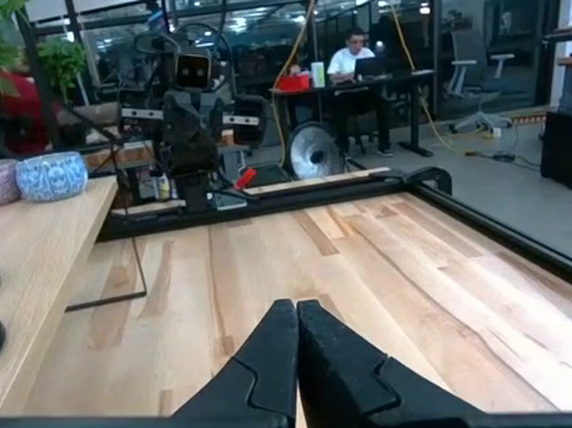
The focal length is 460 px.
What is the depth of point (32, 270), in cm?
26.7
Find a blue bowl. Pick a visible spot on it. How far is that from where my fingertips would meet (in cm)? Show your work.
Where the fingertips would meet: pixel (304, 325), depth ≈ 10.9 cm
Blue bowl: pixel (50, 174), depth ≈ 42.2 cm
Forward = object depth − fingertip depth = 42.2 − 10.9 = 31.3 cm
Right of the fingertips ≈ -20.6 cm
Down from the fingertips ≈ -8.8 cm
Distance = √(forward² + right² + down²) = √(31.3² + (-20.6)² + (-8.8)²) = 38.5 cm
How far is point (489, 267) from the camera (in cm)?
50.3
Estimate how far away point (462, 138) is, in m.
4.794
